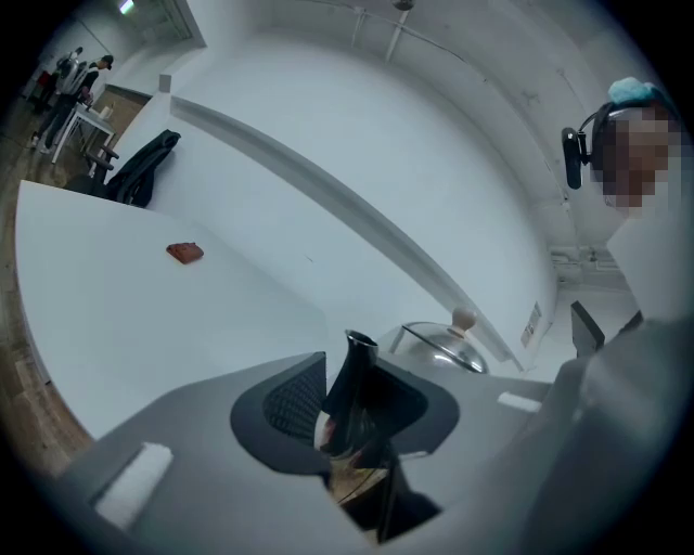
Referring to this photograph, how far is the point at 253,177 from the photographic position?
2.849ft

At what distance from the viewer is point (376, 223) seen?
1.011m

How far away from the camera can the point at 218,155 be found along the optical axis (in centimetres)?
80.1

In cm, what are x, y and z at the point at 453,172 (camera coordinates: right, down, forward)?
(78.4, -75.8, 94.8)

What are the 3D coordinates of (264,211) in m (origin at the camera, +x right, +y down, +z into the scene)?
(-0.507, -0.400, 0.911)

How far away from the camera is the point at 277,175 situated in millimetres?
889

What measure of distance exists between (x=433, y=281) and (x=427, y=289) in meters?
0.077

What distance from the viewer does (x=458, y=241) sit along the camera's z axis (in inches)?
39.40

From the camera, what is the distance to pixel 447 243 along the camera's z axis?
38.84 inches

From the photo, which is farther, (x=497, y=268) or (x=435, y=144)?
(x=497, y=268)

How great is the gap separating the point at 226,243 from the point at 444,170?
154.4 cm

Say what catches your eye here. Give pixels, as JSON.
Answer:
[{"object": "spout", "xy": [357, 364]}]

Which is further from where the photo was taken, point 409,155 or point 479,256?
point 479,256

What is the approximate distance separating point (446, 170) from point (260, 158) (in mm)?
1268

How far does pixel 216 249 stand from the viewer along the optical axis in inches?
26.39

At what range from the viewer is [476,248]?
1.037 metres

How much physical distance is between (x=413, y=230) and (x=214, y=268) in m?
1.029
